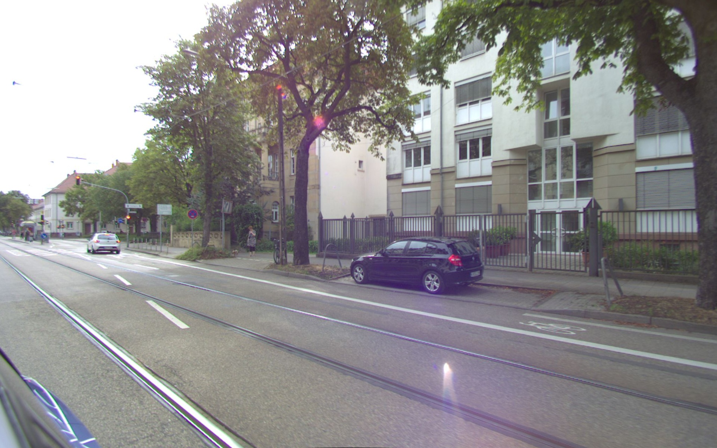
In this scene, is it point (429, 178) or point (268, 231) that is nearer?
point (429, 178)

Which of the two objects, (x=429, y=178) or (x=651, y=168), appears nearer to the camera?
(x=651, y=168)

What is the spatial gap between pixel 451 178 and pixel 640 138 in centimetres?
862

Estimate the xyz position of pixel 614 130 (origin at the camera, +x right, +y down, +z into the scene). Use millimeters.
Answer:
(11116, -3813, 15840)

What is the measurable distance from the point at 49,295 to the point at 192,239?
75.8 feet

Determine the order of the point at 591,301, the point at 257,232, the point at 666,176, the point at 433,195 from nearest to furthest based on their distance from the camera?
the point at 591,301 → the point at 666,176 → the point at 433,195 → the point at 257,232

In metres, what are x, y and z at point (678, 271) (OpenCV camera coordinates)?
(9.19, 1.34, 10.50)

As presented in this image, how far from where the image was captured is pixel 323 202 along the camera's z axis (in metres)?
30.4

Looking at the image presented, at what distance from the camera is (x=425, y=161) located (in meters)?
24.5

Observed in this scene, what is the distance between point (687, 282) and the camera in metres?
9.79

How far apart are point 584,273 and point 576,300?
390 centimetres

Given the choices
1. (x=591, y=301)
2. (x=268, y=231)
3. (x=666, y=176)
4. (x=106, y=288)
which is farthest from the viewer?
(x=268, y=231)

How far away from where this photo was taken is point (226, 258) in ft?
70.0

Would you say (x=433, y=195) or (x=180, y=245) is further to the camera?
(x=180, y=245)

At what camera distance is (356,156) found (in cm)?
3323

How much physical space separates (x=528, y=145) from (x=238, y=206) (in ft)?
65.8

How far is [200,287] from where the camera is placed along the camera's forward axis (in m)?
10.6

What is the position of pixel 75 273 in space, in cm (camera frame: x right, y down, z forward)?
(-1080, 192, 1453)

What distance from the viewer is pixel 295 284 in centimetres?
1180

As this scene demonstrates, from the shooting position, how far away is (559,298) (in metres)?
8.63

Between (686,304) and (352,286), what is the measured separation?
7.75 meters

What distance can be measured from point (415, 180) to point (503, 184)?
5631mm

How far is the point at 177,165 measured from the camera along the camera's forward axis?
46.2 meters
